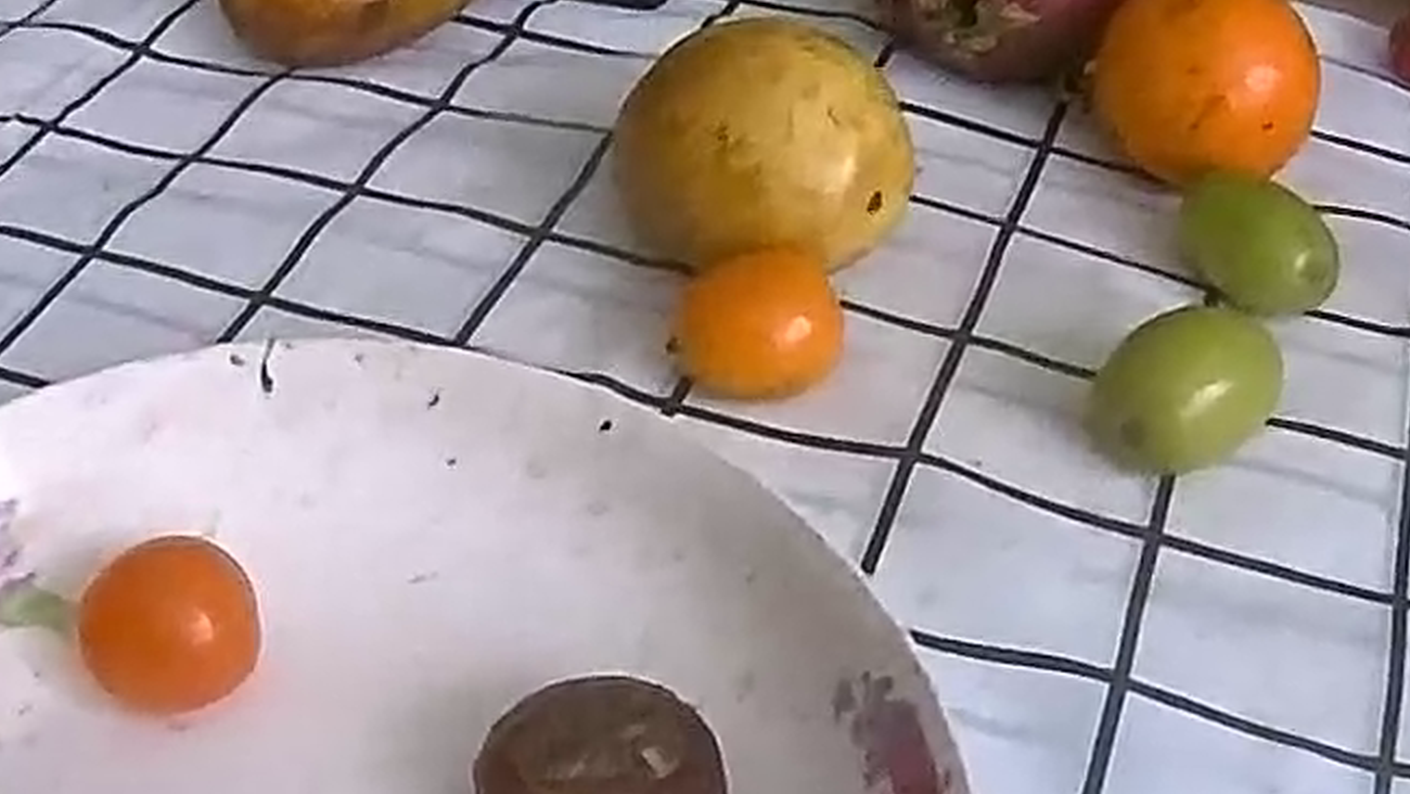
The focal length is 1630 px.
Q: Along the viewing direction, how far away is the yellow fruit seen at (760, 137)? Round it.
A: 30 cm, roughly.
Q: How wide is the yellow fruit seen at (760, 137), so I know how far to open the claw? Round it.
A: It's about 6 cm across.
